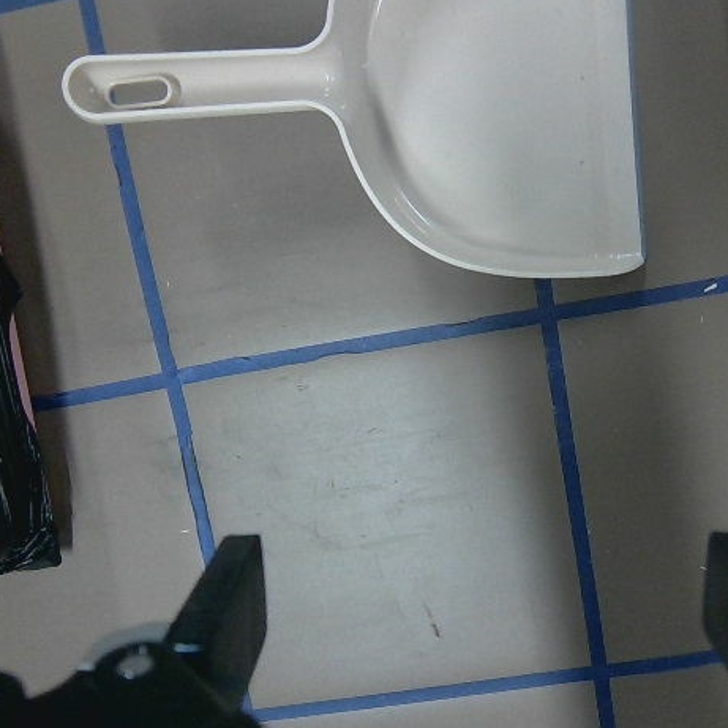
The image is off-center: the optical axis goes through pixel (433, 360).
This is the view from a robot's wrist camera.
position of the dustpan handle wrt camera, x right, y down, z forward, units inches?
(-3.9, -5.4, 14.2)
